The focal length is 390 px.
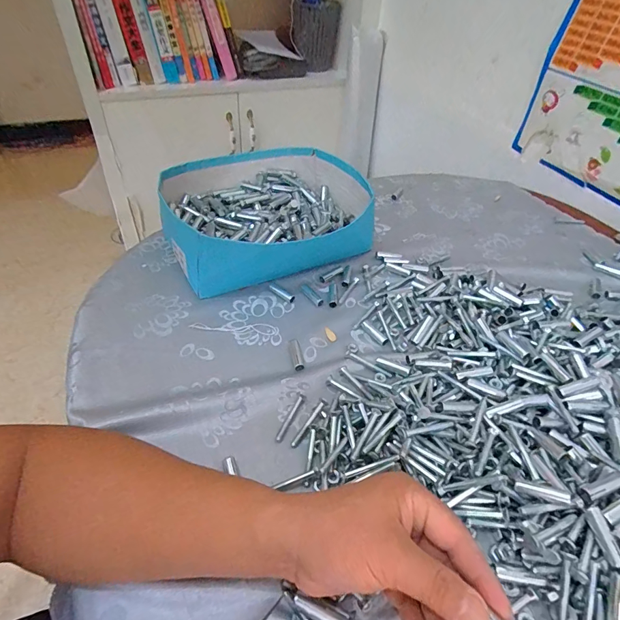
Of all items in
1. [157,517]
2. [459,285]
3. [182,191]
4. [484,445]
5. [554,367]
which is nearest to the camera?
[157,517]

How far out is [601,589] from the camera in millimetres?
289

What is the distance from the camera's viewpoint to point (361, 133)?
1319 mm

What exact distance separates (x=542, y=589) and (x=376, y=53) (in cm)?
130.1

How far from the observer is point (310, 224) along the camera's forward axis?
0.580 m

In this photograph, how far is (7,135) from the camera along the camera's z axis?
7.038 ft

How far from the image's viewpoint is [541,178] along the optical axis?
81.2 centimetres

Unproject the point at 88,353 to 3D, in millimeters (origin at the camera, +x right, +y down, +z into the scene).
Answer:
(-251, 49, 444)

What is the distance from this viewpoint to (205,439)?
0.376 m

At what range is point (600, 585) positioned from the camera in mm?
286

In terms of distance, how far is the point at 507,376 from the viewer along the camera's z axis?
42.7 centimetres

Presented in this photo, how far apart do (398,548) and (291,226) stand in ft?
1.379

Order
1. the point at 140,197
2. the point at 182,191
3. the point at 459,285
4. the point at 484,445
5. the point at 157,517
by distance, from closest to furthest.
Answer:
the point at 157,517 → the point at 484,445 → the point at 459,285 → the point at 182,191 → the point at 140,197

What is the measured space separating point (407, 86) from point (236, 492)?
1.235m

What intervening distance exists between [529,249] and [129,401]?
633 millimetres

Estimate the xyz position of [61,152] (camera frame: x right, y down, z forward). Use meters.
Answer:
(-1.279, -0.812, 2.012)

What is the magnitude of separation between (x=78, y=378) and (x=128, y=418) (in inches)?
3.61

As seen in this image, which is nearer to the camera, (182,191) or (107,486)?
(107,486)

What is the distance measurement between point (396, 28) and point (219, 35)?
0.498m

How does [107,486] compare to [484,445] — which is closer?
[107,486]

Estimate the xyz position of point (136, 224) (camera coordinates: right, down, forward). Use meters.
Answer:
(-0.563, -0.277, 1.270)

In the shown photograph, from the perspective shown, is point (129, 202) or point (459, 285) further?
point (129, 202)

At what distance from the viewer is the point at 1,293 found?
60.73 inches
